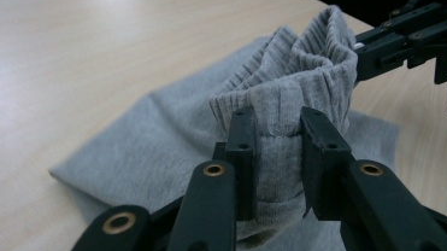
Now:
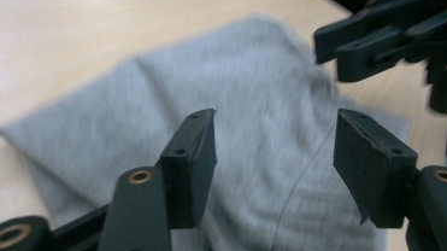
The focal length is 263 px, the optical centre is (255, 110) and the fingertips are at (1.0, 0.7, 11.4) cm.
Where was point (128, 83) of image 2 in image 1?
[146, 116]
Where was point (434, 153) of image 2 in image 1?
out of view
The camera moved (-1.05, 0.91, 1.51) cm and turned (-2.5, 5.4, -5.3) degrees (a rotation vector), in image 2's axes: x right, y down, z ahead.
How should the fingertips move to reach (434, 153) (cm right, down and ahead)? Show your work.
Match in image 1: out of view, so can't triangulate
Depth by eye: about 28.2 cm
Right of the camera: about 19.4 cm
Down from the camera: about 4.8 cm
Offset = (right, down, depth) - fingertips = (19.4, 4.8, 28.2) - (1.0, 0.7, 11.4) = (18.4, 4.1, 16.8) cm
Between the fingers? no
